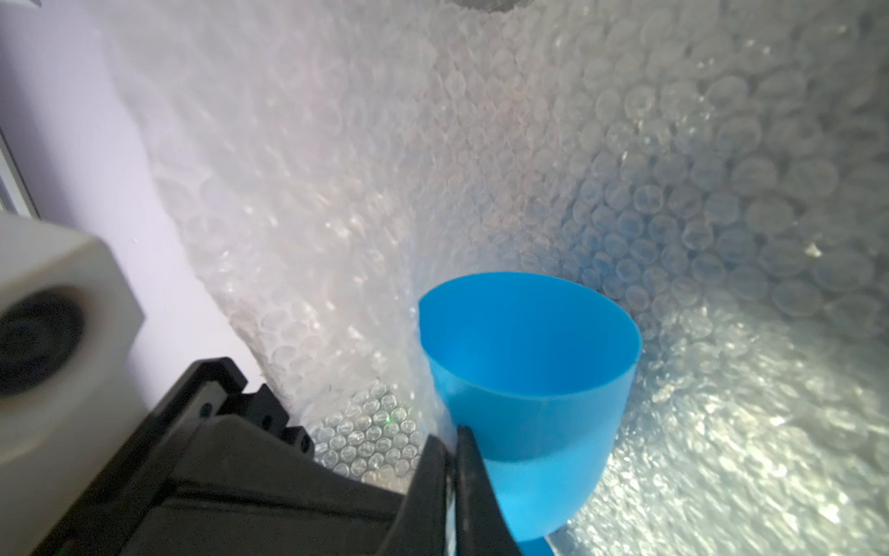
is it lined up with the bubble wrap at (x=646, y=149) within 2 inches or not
no
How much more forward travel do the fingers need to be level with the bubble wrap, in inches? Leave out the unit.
2.2
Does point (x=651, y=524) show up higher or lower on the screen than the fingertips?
lower
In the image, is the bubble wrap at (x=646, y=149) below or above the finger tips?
above
